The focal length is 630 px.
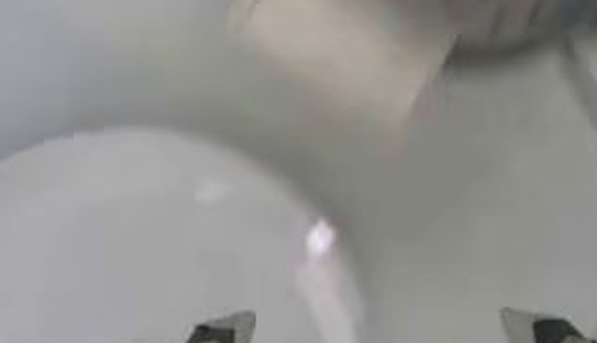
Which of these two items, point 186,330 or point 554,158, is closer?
point 186,330

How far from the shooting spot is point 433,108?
0.484 meters

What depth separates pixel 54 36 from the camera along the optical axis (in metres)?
0.421

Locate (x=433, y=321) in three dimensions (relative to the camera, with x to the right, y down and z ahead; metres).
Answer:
(0.109, 0.121, 0.494)

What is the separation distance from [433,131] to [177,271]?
21.9 centimetres

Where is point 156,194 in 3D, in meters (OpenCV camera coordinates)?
(-0.095, 0.015, 0.430)

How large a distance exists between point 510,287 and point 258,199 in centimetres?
23.1

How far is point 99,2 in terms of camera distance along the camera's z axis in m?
0.426

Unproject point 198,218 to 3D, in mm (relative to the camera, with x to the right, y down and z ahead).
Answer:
(-68, 33, 440)

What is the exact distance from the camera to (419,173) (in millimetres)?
484

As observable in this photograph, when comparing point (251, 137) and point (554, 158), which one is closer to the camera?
point (251, 137)

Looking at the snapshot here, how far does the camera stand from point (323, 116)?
465mm

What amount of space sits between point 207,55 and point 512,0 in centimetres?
21.2

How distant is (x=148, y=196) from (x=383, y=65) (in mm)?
219

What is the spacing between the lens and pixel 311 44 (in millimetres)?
266

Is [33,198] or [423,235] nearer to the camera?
[33,198]

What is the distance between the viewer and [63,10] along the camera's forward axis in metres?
0.422

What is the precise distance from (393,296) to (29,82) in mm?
300

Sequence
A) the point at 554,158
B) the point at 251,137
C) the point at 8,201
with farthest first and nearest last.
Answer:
1. the point at 554,158
2. the point at 251,137
3. the point at 8,201

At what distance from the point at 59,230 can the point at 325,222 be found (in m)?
0.175

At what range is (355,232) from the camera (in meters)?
0.475

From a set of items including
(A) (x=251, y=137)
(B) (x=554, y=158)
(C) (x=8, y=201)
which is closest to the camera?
(C) (x=8, y=201)

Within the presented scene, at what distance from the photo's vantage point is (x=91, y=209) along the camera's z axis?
1.386 ft
